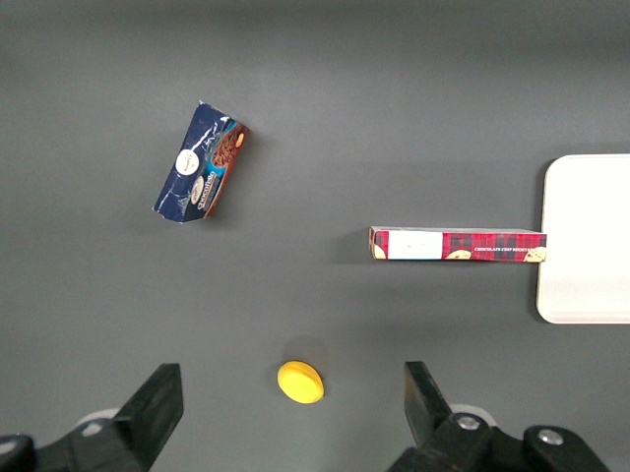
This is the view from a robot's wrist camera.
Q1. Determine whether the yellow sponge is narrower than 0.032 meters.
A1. nope

